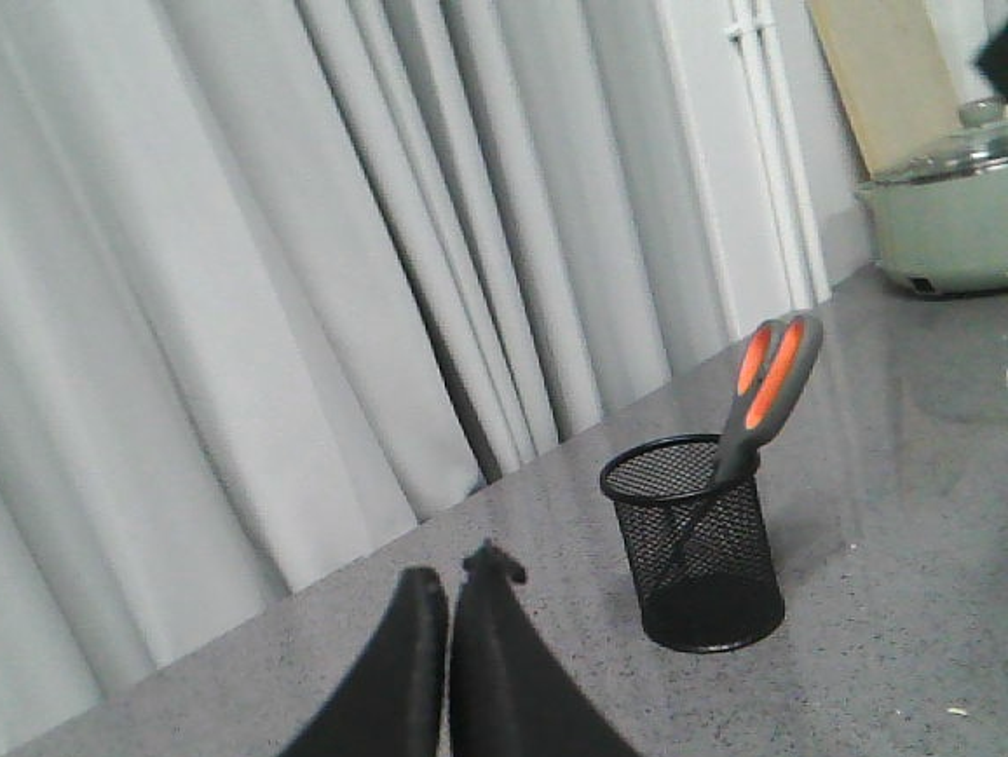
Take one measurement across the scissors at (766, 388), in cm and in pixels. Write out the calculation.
Physical span ≈ 10.0 cm
Edges: (730, 481), (796, 316)
Span in pixels = sqrt((796 - 730)^2 + (481 - 316)^2) = 178 px
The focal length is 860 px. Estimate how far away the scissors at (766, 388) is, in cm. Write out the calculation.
Distance = focal length * physical span / span in pixels = 860 * 10.0 / 178 = 48.3 cm
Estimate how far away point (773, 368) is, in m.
0.473
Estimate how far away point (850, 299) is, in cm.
107.6
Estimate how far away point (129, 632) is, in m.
0.613
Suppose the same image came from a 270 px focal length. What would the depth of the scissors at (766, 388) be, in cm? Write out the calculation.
Distance = focal length * physical span / span in pixels = 270 * 10.0 / 178 = 15.2 cm
